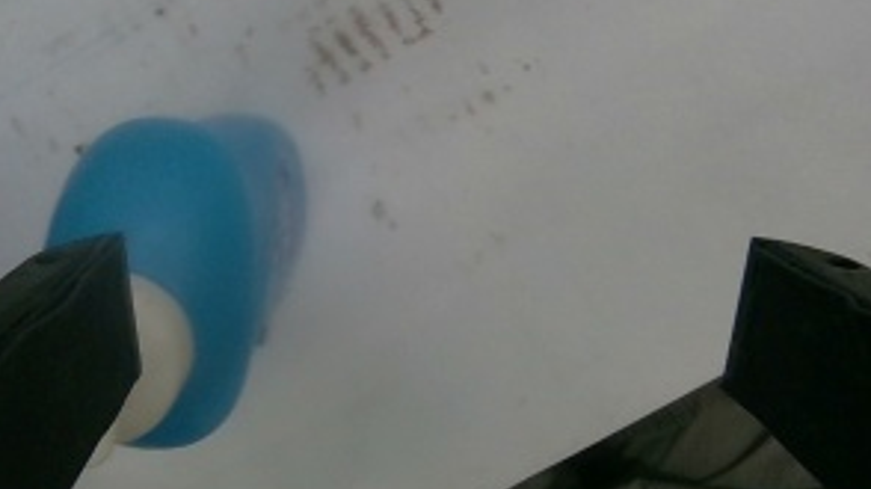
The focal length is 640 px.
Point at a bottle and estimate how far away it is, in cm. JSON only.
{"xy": [179, 185], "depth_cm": 15.2}
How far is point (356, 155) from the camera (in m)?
0.308
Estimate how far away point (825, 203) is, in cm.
31.5
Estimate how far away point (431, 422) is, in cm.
32.8
